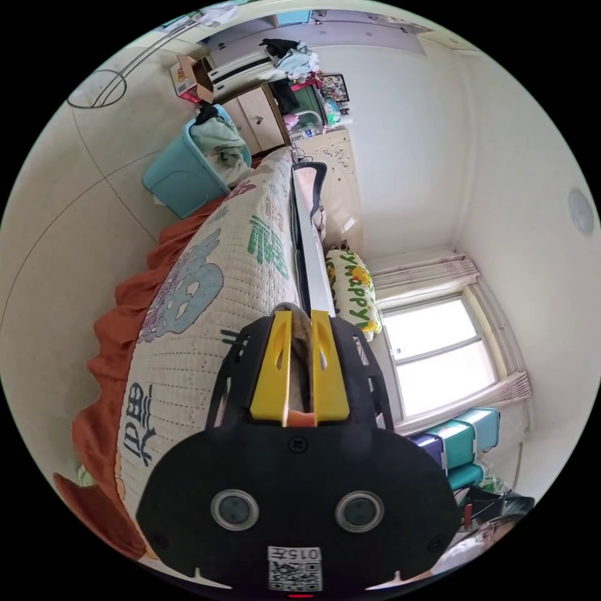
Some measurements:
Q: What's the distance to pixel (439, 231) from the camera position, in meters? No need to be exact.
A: 2.7 m
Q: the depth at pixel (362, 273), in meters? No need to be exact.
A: 2.2 m
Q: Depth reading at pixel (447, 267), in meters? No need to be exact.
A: 2.5 m
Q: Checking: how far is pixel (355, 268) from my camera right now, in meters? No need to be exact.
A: 2.2 m
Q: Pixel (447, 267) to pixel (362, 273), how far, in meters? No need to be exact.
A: 1.9 m
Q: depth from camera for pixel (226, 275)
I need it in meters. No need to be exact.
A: 0.2 m
